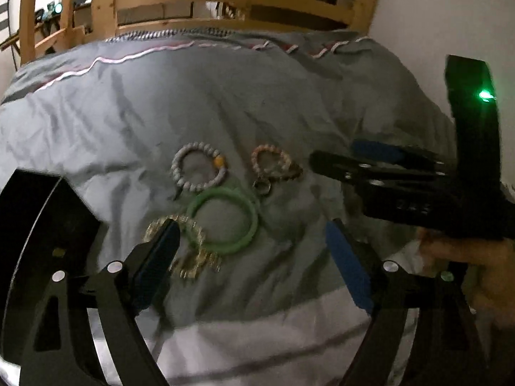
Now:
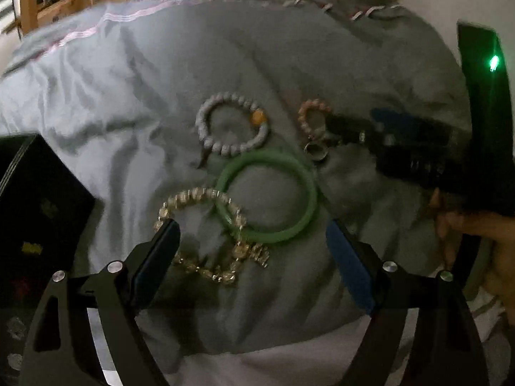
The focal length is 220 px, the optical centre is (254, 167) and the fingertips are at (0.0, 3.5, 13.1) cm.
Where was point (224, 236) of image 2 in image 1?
[190, 248]
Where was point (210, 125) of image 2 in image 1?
[182, 169]
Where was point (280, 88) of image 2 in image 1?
[238, 135]
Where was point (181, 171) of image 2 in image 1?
[161, 203]
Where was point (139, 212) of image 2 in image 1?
[132, 231]
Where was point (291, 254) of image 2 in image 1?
[237, 261]
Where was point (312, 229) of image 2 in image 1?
[254, 244]
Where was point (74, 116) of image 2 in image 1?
[78, 156]
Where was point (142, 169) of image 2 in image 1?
[134, 200]
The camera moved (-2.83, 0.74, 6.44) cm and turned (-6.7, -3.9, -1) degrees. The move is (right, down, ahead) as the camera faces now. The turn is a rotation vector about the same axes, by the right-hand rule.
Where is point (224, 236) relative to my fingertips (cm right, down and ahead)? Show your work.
Same point in image 1: (190, 248)
Lens distortion: too large to triangulate
Depth by eye: about 13.4 cm
Right of the camera: about -1.9 cm
Down from the camera: about 4.4 cm
From the fingertips = (right, down, depth) - fingertips = (-1.9, 4.4, 13.4) - (0.0, 3.5, 13.1) = (-1.9, 0.9, 0.3) cm
Between the fingers? yes
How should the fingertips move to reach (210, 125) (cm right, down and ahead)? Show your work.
Same point in image 1: (182, 169)
Lens distortion: too large to triangulate
Depth by eye: about 18.5 cm
Right of the camera = (x - centre x) * depth / focal length = (210 - 254) * 18.5 / 220 = -3.7 cm
Down from the camera = (y - centre y) * depth / focal length = (125 - 167) * 18.5 / 220 = -3.5 cm
From the fingertips = (right, down, depth) - fingertips = (-3.7, -3.5, 18.5) - (0.0, 3.5, 13.1) = (-3.7, -7.0, 5.4) cm
Between the fingers? no
